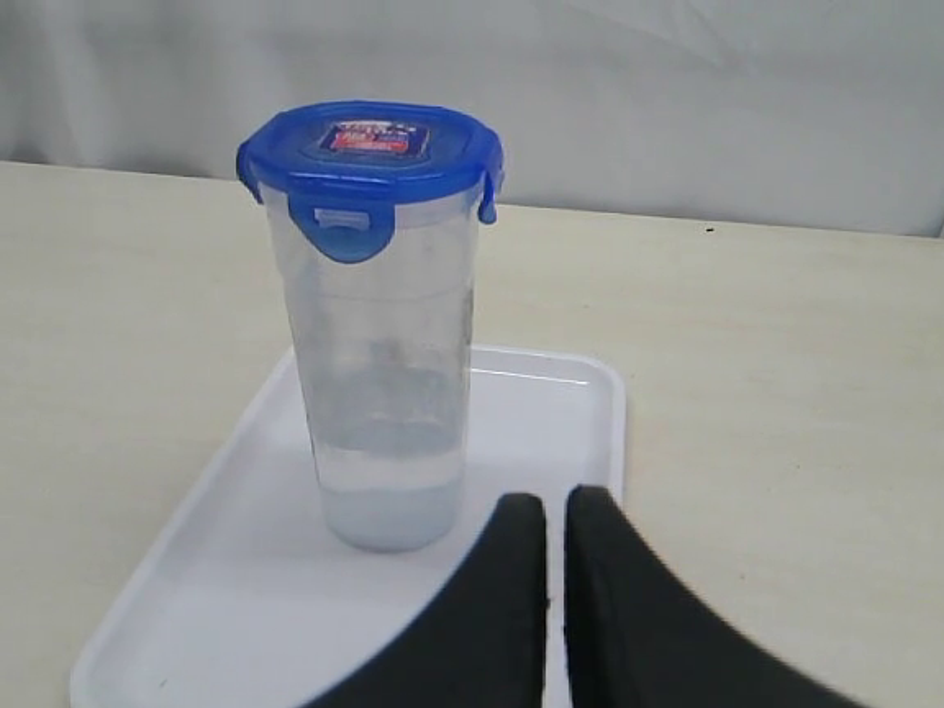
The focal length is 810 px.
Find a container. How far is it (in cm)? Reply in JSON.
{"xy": [377, 192], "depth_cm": 25.6}
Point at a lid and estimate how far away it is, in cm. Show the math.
Position in the image: (333, 154)
Edges: (243, 144), (502, 168)
Size in pixels = sqrt((502 - 243)^2 + (168 - 144)^2) = 260 px
Physical size: about 8.9 cm
Distance = focal length * physical size / size in pixels = 810 * 8.9 / 260 = 27.7 cm
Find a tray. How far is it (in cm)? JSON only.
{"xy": [249, 610], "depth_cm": 34.5}
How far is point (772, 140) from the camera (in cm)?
67.1
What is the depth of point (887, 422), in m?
0.49
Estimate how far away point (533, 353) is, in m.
0.50
